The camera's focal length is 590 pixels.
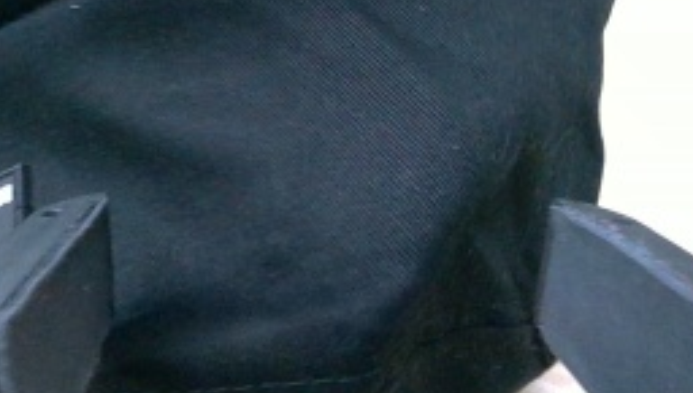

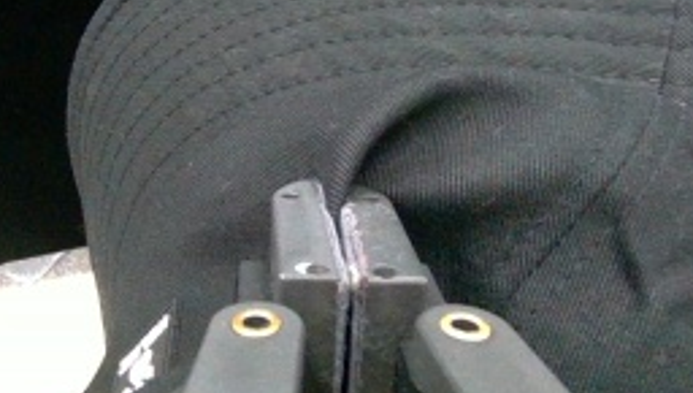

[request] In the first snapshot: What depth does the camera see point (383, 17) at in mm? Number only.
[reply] 95
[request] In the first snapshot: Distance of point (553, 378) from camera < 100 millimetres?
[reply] no
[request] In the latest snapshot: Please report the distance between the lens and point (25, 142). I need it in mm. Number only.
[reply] 1060
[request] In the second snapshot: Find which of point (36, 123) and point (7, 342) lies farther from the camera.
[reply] point (36, 123)
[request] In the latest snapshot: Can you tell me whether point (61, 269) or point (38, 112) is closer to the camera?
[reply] point (38, 112)
